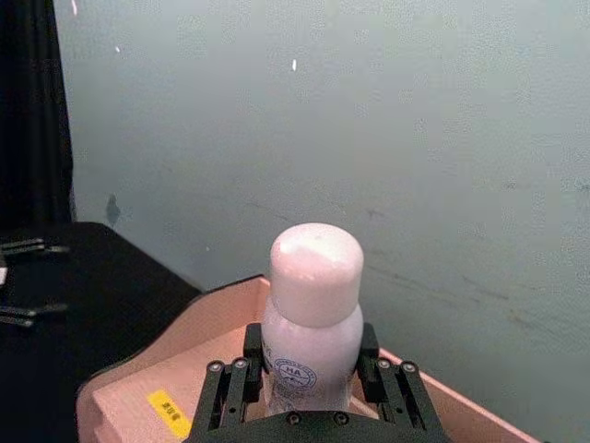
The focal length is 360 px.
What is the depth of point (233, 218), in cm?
53.4
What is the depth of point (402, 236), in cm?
36.4
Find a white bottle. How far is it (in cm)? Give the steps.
Position in the image: (312, 325)
Endpoints: (264, 319), (362, 319)
Apparent size = 362 - 264 = 98 px
Physical size ~ 3.7 cm
Depth = focal length * physical size / apparent size = 360 * 3.7 / 98 = 13.6 cm
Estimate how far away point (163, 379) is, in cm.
30.6
